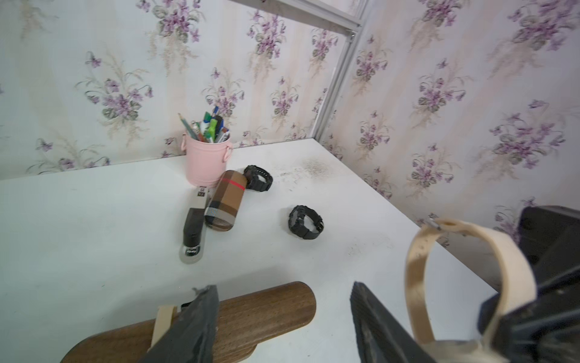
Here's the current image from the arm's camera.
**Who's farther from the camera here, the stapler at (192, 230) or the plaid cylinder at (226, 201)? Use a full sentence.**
Between the stapler at (192, 230) and the plaid cylinder at (226, 201), the one lying at greater depth is the plaid cylinder.

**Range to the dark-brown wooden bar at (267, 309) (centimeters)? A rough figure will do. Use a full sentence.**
In this image, the depth of the dark-brown wooden bar at (267, 309) is roughly 25 cm.

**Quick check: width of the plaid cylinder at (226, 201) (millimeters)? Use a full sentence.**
The true width of the plaid cylinder at (226, 201) is 57 mm.

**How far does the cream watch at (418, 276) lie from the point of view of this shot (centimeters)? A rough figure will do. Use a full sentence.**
Along the camera's viewing axis, the cream watch at (418, 276) is 13 cm out.

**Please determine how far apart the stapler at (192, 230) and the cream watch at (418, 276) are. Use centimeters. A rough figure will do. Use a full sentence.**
The 3D distance between the stapler at (192, 230) and the cream watch at (418, 276) comes to 30 cm.

